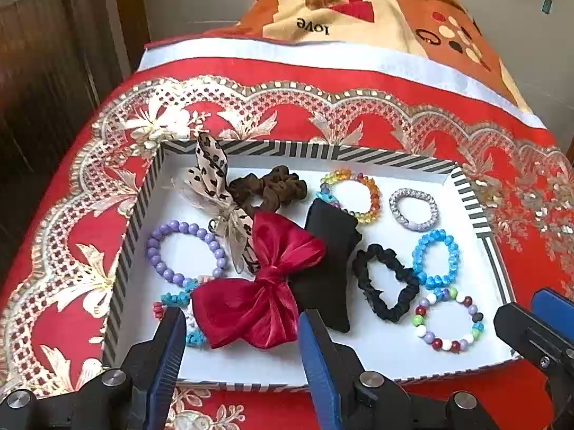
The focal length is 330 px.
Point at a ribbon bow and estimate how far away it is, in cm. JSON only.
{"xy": [257, 311], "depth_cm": 21.9}
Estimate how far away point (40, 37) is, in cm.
38.0
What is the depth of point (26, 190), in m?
0.435
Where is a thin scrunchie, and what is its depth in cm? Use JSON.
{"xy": [387, 256], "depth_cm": 26.7}
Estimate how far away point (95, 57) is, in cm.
55.3
